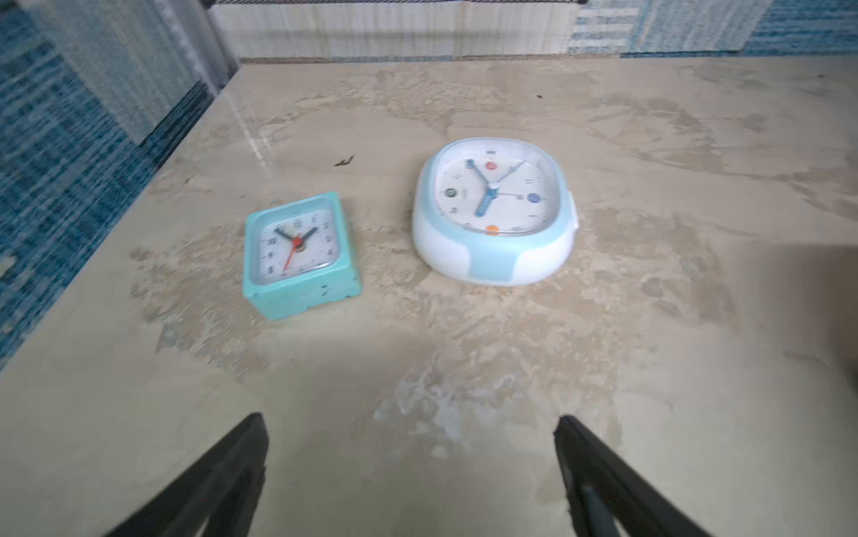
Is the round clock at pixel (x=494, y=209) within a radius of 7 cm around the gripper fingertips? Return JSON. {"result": false}
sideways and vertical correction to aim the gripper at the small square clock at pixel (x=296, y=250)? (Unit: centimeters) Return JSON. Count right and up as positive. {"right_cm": -6.7, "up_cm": 1.5}
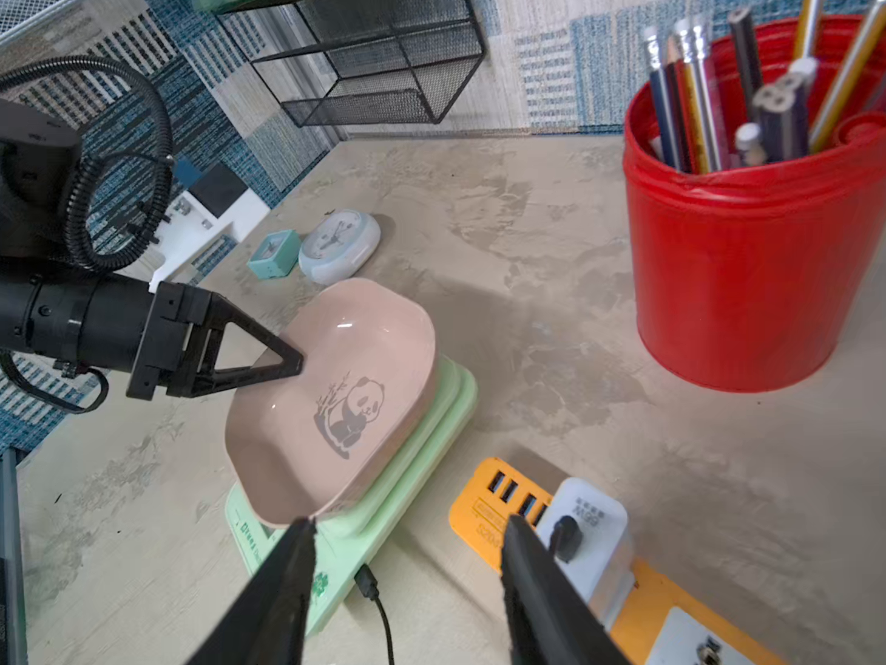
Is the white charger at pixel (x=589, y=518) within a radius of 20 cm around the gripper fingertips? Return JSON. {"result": true}
